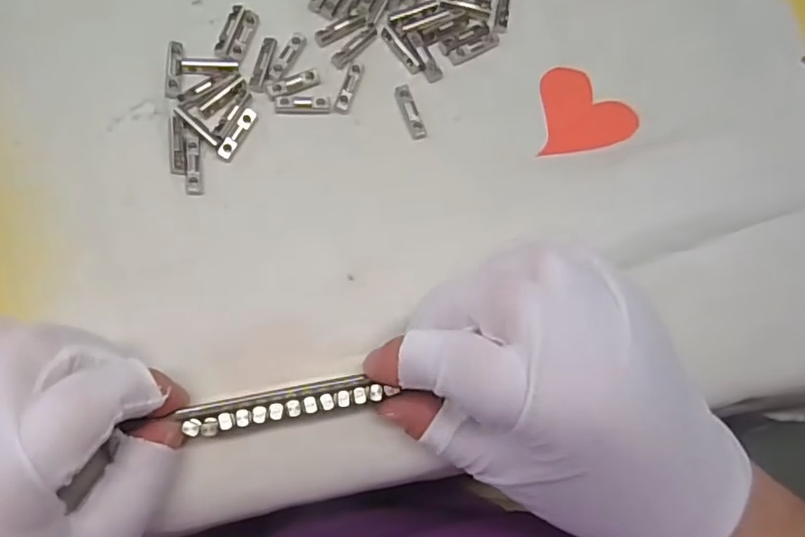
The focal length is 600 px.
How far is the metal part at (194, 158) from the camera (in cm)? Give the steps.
Opposite edges: (190, 130), (192, 195)
Actual span ~ 2.6 cm
Span in pixels = sqrt((192 - 190)**2 + (195 - 130)**2) = 65 px
Distance = focal length * actual span / span in pixels = 600 * 2.6 / 65 = 24.0 cm
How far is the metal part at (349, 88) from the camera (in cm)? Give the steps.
Opposite edges: (358, 64), (340, 113)
Actual span ~ 2.2 cm
Span in pixels = sqrt((358 - 340)**2 + (113 - 64)**2) = 52 px
Distance = focal length * actual span / span in pixels = 600 * 2.2 / 52 = 25.4 cm
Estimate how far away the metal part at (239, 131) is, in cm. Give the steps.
Opposite edges: (253, 109), (220, 159)
Actual span ~ 2.4 cm
Span in pixels = sqrt((253 - 220)**2 + (159 - 109)**2) = 60 px
Distance = focal length * actual span / span in pixels = 600 * 2.4 / 60 = 24.0 cm
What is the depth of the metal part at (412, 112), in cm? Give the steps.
Opposite edges: (398, 86), (420, 139)
Actual span ~ 2.5 cm
Span in pixels = sqrt((420 - 398)**2 + (139 - 86)**2) = 57 px
Distance = focal length * actual span / span in pixels = 600 * 2.5 / 57 = 26.3 cm
